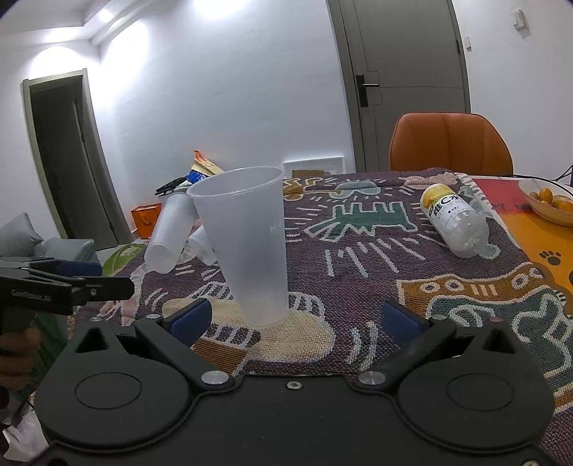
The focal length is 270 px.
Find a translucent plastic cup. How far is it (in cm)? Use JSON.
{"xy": [239, 204], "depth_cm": 19.2}
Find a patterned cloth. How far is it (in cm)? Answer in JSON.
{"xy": [362, 245], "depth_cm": 37.0}
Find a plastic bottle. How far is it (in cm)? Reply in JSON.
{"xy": [464, 230], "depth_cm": 28.1}
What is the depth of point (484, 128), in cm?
71.2
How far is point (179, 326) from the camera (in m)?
0.099
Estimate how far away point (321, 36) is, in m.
1.439
